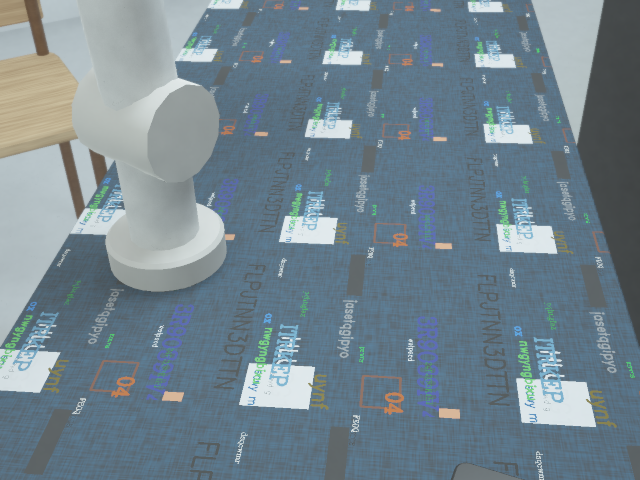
> From the camera, how far is the point at (460, 446), in cm?
63.1
> What's the depth of the point at (511, 110) in this frame, in cm?
109.0
> Give the depth of the point at (133, 213) relative to the camera. In cm, please.
77.2
> How far is the point at (213, 175) from where the picture was taken, in cm?
97.1
> Camera distance of the point at (273, 296), in cm?
78.5
